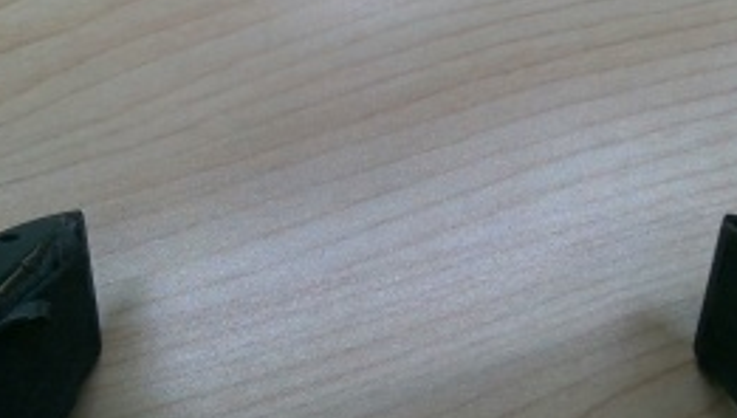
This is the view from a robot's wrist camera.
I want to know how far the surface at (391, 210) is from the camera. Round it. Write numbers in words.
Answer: eleven centimetres
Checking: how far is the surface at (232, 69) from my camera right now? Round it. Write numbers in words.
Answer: twelve centimetres
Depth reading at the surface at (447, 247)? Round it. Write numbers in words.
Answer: ten centimetres
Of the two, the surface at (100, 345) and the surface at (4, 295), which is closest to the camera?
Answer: the surface at (4, 295)
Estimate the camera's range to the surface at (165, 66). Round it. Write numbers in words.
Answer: twelve centimetres
